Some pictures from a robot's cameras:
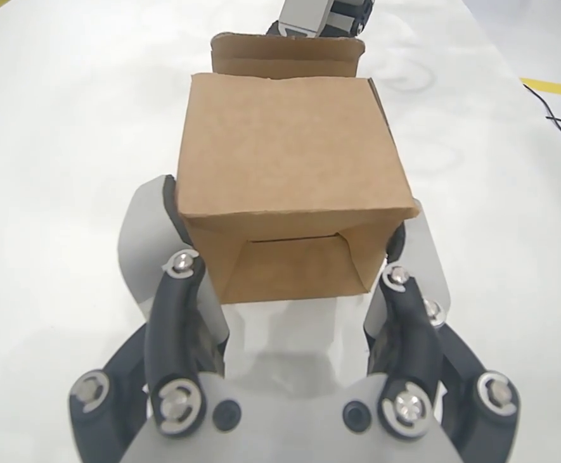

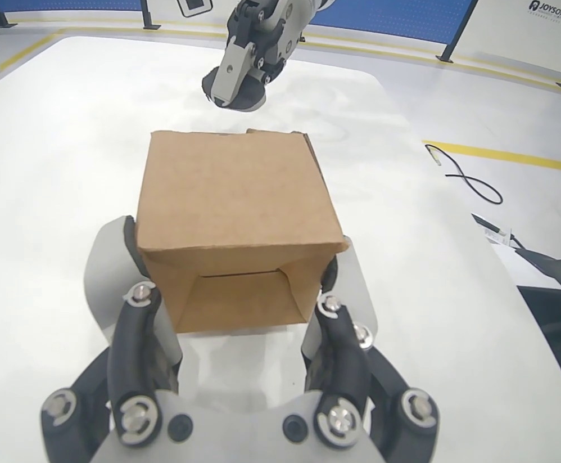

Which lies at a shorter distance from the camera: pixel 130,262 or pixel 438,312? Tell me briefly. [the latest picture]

Looks like pixel 130,262.

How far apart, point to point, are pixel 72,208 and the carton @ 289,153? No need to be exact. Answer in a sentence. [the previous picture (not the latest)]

It comes to 150 millimeters.

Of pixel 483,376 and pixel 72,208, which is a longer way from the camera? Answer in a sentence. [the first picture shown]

I'd go with pixel 72,208.

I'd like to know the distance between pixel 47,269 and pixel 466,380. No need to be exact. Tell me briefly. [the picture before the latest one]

Estimated: 191 millimeters.

